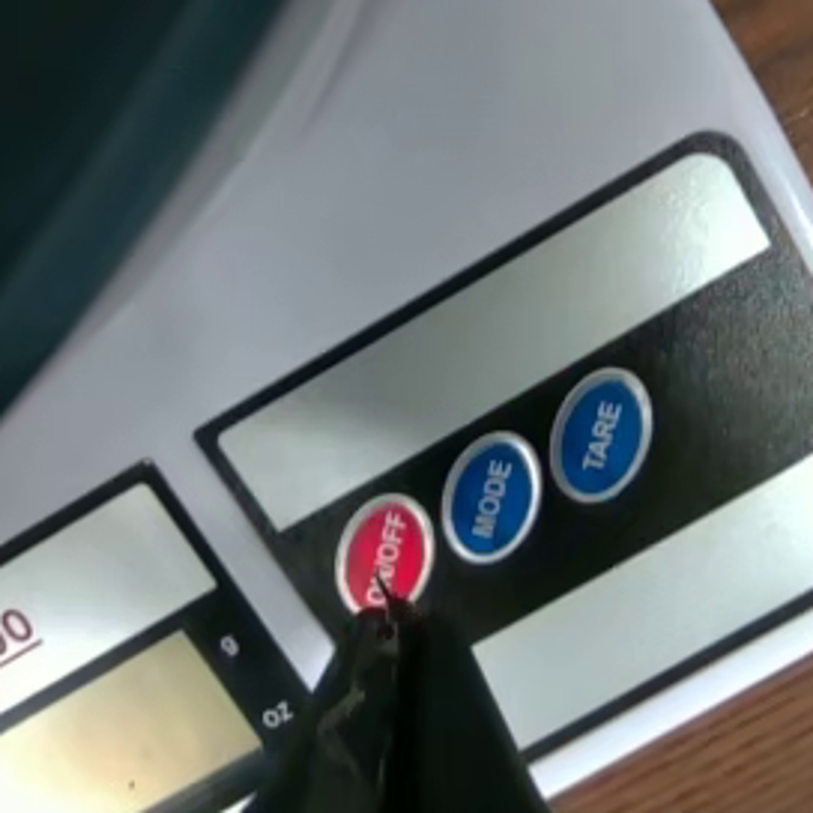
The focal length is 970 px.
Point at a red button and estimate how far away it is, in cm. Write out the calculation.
Position in the image: (384, 554)
Opposite edges: (339, 552), (431, 552)
Span in the image = 431 - 339 = 92 px
Physical span ≈ 1.1 cm
Depth = focal length × physical span / span in the image = 970 × 1.1 / 92 = 11.6 cm
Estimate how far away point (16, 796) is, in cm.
11.8
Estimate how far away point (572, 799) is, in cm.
13.3
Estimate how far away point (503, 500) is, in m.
0.112
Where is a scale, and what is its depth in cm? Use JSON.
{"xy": [476, 363], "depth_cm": 11.0}
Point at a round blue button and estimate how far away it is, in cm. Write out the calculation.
Position in the image: (605, 422)
Opposite edges: (600, 372), (600, 500)
Span in the image = 500 - 372 = 128 px
Physical span ≈ 1.5 cm
Depth = focal length × physical span / span in the image = 970 × 1.5 / 128 = 11.4 cm
